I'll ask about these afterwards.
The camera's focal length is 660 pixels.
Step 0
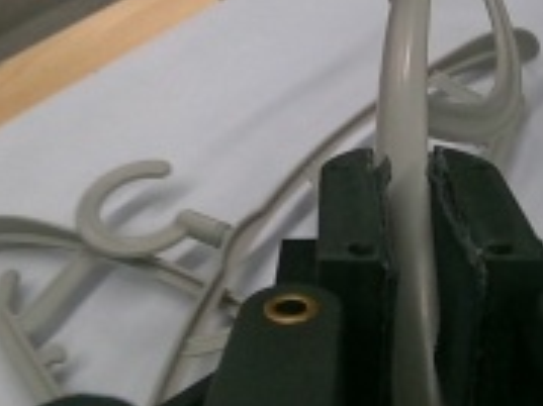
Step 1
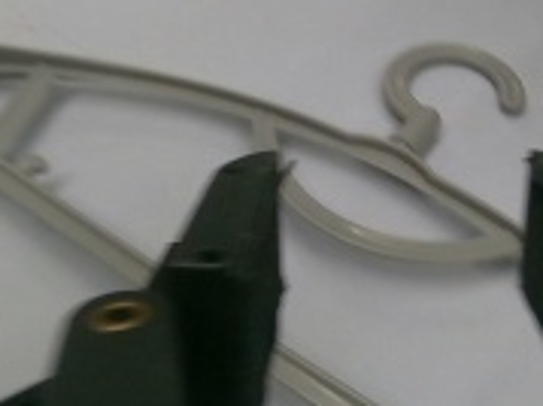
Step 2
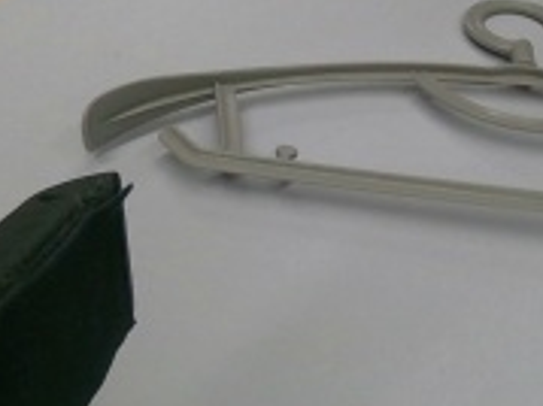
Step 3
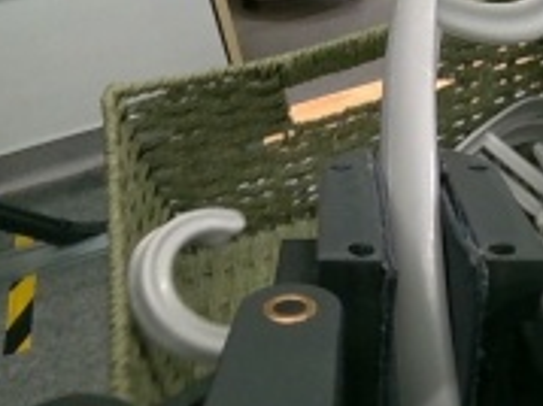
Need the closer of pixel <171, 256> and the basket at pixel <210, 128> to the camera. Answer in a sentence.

In the comparison between pixel <171, 256> and the basket at pixel <210, 128>, the closer to the camera is pixel <171, 256>.

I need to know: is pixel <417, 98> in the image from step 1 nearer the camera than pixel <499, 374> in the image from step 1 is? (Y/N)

N

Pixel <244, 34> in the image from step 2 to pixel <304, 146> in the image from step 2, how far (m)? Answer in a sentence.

Pixel <304, 146> in the image from step 2 lies at a distance from pixel <244, 34> in the image from step 2 of about 0.10m.

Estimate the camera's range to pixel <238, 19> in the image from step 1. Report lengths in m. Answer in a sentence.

Pixel <238, 19> in the image from step 1 has a depth from the camera of 0.34m.

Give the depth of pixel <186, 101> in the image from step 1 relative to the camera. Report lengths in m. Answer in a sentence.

In camera coordinates, pixel <186, 101> in the image from step 1 has a depth of 0.30m.

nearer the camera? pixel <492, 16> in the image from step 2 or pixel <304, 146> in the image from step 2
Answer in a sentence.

Measured from the camera, the closer of pixel <492, 16> in the image from step 2 and pixel <304, 146> in the image from step 2 is pixel <304, 146> in the image from step 2.

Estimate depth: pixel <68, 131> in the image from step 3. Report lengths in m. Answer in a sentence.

The camera sees pixel <68, 131> in the image from step 3 at a depth of 1.51m.

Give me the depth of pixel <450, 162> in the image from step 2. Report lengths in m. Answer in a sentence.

The distance between the camera and pixel <450, 162> in the image from step 2 comes out to 0.31m.

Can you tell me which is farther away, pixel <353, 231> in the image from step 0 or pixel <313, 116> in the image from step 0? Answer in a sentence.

In terms of distance to the camera, between pixel <353, 231> in the image from step 0 and pixel <313, 116> in the image from step 0 the larger belongs to pixel <313, 116> in the image from step 0.

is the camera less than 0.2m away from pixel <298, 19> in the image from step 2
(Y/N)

N

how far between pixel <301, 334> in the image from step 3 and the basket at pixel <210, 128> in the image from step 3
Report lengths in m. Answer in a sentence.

Going straight from pixel <301, 334> in the image from step 3 to the basket at pixel <210, 128> in the image from step 3 covers 0.31m.

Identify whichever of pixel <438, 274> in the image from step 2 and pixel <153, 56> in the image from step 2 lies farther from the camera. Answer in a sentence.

As for pixel <438, 274> in the image from step 2 and pixel <153, 56> in the image from step 2, the farther away is pixel <153, 56> in the image from step 2.

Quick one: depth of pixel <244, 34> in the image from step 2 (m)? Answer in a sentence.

In camera coordinates, pixel <244, 34> in the image from step 2 has a depth of 0.38m.

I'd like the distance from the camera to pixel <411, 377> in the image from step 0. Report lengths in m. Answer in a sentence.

Pixel <411, 377> in the image from step 0 sits 0.08m from the camera.

